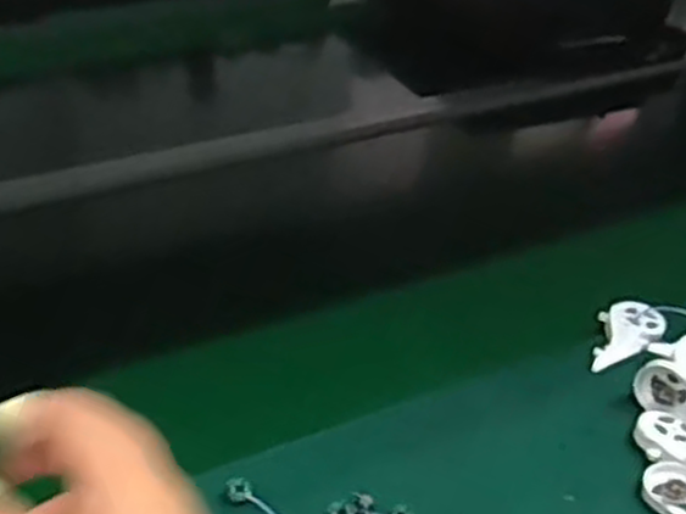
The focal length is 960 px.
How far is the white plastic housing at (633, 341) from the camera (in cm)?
77.9
